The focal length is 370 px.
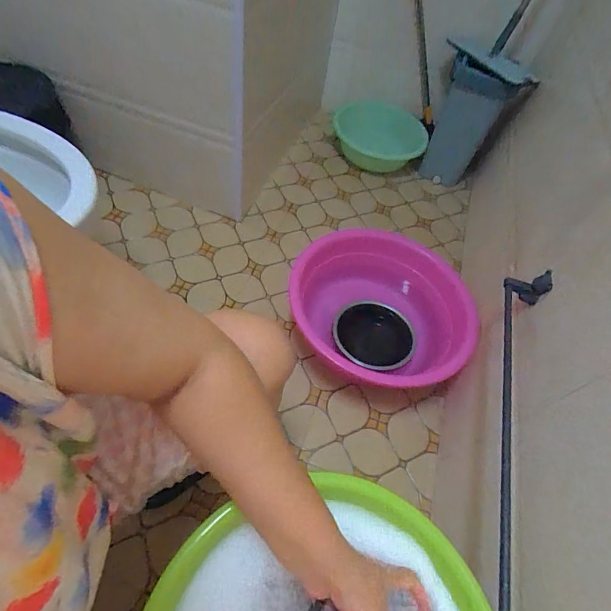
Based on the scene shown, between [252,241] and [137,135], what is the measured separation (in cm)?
46.7

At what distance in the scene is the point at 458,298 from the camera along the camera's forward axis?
3.477 ft

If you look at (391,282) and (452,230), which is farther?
(452,230)

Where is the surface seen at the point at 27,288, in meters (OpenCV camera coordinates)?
(-0.144, -0.009, 0.193)

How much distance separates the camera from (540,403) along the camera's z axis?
0.567 meters

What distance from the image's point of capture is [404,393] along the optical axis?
919 millimetres

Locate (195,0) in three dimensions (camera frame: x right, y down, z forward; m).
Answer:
(-0.228, -0.627, 0.767)

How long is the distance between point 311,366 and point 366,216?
59.2 centimetres

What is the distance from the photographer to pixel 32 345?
0.208 m

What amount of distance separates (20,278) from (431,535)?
45.1 cm

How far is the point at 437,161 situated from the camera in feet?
4.228

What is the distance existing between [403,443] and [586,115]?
1054mm

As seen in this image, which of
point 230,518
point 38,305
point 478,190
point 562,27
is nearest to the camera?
point 38,305

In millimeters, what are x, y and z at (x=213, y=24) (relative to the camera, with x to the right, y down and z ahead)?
(-201, -613, 813)

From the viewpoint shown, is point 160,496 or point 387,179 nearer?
point 160,496

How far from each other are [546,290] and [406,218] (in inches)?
26.54

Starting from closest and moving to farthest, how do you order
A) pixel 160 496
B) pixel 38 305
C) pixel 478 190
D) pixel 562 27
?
pixel 38 305, pixel 160 496, pixel 562 27, pixel 478 190

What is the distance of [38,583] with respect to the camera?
25.9 centimetres

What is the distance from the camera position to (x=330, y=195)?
1318 millimetres

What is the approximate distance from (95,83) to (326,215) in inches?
30.31

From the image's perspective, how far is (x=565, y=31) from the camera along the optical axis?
94.2 cm

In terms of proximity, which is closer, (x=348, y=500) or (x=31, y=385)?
(x=31, y=385)

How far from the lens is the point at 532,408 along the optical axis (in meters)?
0.575
